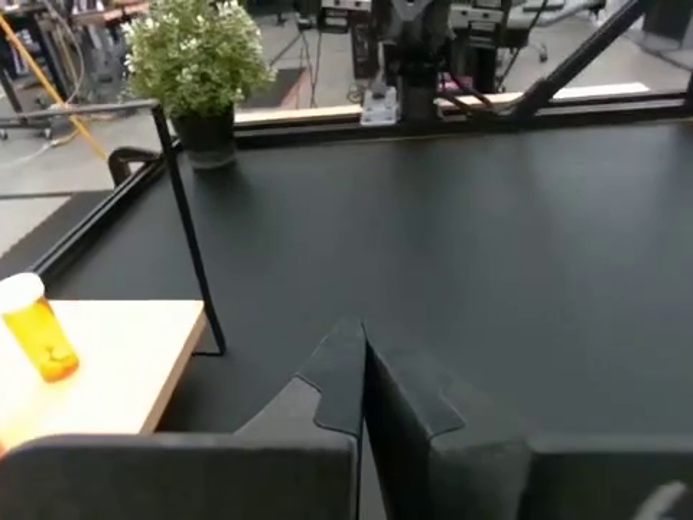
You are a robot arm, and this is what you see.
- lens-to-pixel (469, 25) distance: 468 millimetres
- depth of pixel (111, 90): 4465 millimetres
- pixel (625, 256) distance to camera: 397 millimetres
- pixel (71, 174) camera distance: 3113 millimetres
